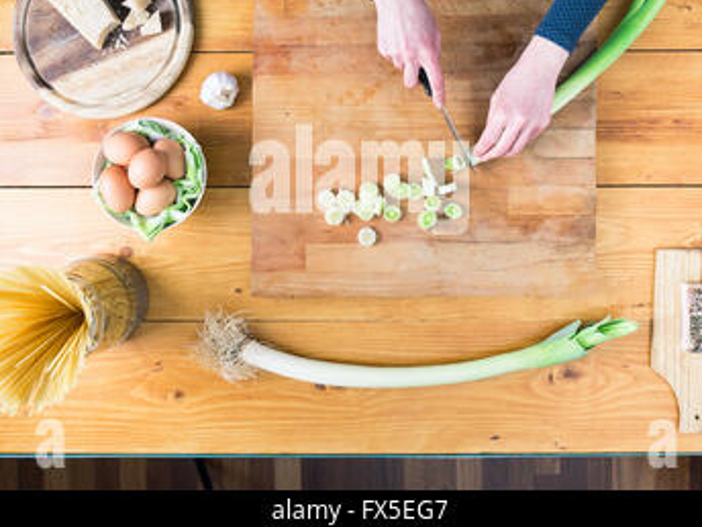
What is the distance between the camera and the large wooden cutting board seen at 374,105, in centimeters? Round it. About 105 centimeters
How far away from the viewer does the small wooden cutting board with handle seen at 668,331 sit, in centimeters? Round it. About 110 centimeters
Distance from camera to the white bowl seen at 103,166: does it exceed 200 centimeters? No
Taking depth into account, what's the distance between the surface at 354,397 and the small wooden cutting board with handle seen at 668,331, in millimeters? About 441 millimeters
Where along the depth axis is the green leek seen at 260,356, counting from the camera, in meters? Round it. About 1.08 meters
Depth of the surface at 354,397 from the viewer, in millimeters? About 1115 millimeters
